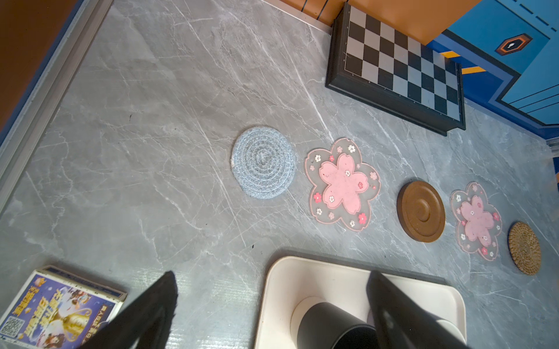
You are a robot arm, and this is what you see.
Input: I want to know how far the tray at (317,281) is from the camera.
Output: 30 centimeters
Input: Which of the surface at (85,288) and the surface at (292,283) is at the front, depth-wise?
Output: the surface at (85,288)
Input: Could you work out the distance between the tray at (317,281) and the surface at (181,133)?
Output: 29 centimeters
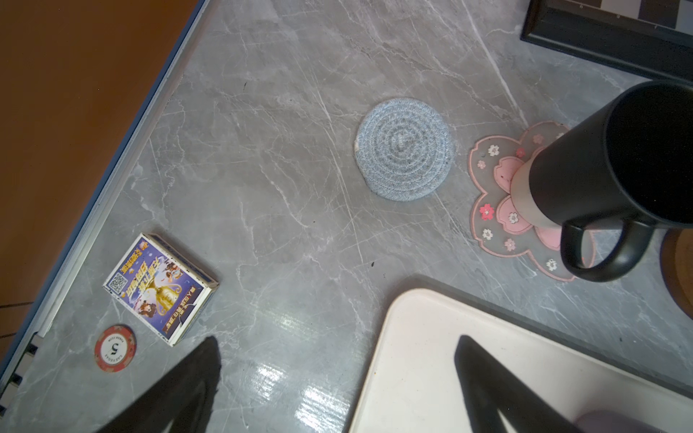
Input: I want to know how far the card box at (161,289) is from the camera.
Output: 23 centimeters
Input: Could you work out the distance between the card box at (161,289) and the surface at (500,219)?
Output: 34 centimeters
